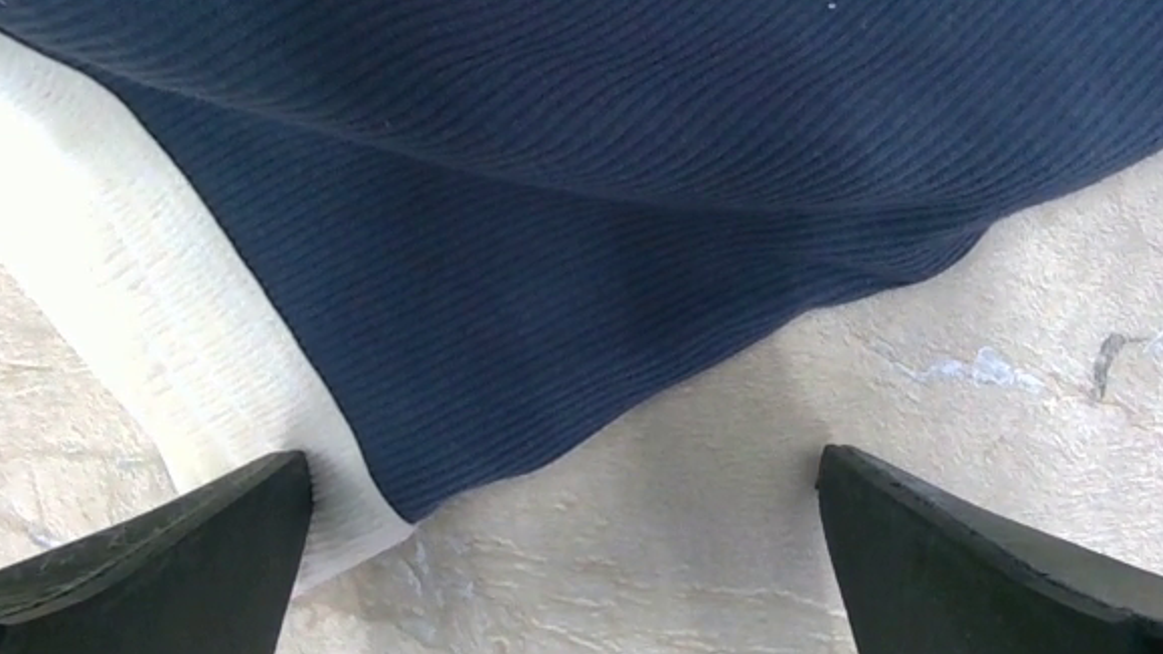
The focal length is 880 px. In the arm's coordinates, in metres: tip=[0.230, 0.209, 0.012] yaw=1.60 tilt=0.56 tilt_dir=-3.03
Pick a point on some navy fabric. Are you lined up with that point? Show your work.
Navy fabric: pixel (604, 45)
Going straight down, the gripper lands at: (562, 448)
Gap right in the image ≈ 0.007 m
Gap up in the image ≈ 0.067 m
Image right, in the arm's axes = (cos(yaw), sin(yaw)) = (cos(1.60), sin(1.60)) = (-0.029, 1.000)
Image up, in the arm's axes = (-sin(yaw), cos(yaw)) = (-1.000, -0.029)
Move = gap right × image right + gap up × image up = 0.007 × (-0.029, 1.000) + 0.067 × (-1.000, -0.029) = (-0.067, 0.005) m
Goal = tip + move = (0.230, 0.209) + (-0.067, 0.005) = (0.163, 0.214) m
Length of the move = √((-0.067)² + 0.005²) = 0.067 m
Lined up (within 0.02 m)? 0.067 ≥ 0.02, so no
